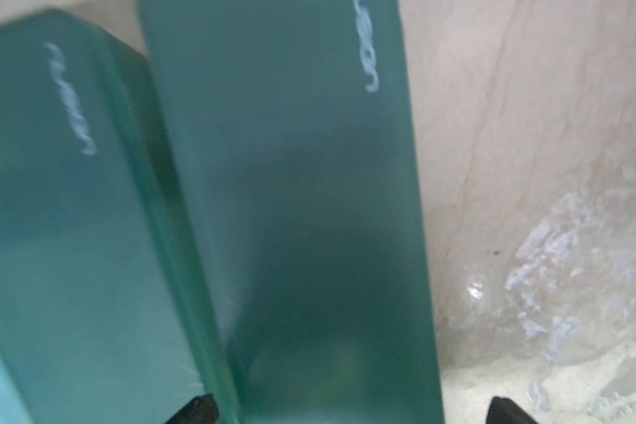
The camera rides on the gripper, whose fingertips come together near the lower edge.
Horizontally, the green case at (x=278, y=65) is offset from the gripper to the left.
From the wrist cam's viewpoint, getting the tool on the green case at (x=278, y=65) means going up.
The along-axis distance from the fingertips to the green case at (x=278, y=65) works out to 1 inch.
